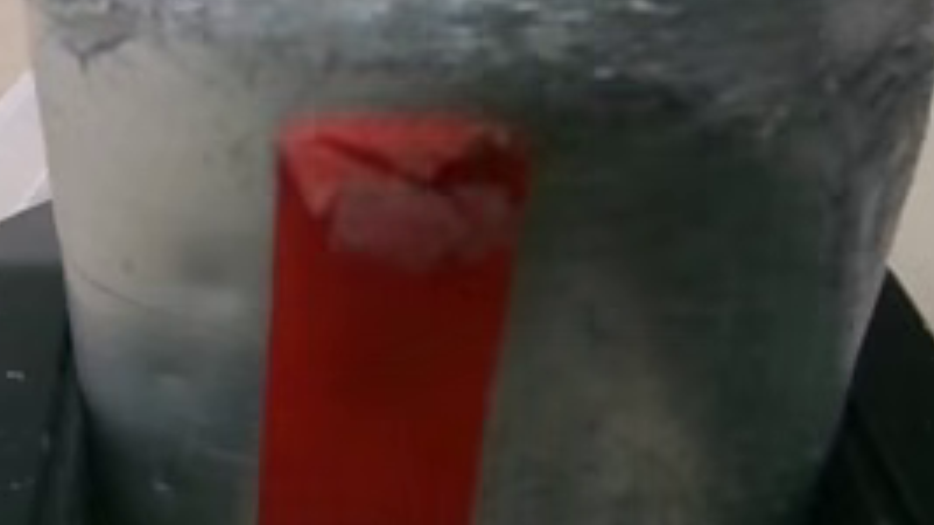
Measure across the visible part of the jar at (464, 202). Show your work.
True span ~ 4.0 cm
Endpoints: (62, 241), (915, 159)
Apparent span = sqrt((915 - 62)**2 + (241 - 159)**2) = 857 px
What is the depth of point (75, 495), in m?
0.07
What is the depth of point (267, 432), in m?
0.06
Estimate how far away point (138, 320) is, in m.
0.06
